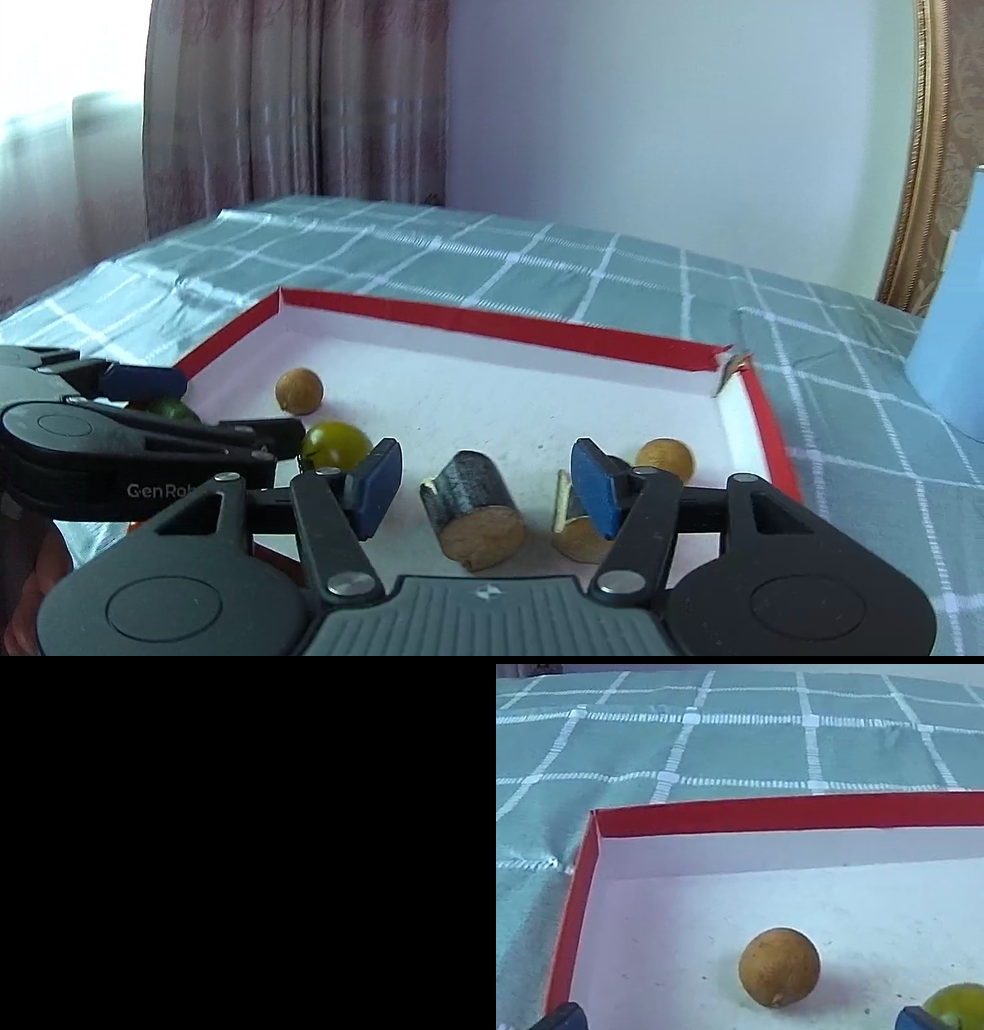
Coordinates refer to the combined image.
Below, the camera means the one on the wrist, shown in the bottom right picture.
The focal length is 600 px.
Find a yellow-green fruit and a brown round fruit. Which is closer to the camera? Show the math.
Yellow-green fruit: pixel (969, 1016), depth ≈ 15.0 cm
Brown round fruit: pixel (780, 978), depth ≈ 19.1 cm
Compare the depths: 15.0 < 19.1
Closer to the camera: yellow-green fruit
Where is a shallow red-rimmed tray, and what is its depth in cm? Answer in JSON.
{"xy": [920, 808], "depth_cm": 27.1}
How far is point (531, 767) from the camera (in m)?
0.373
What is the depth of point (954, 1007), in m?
0.154
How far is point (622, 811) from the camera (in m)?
0.254
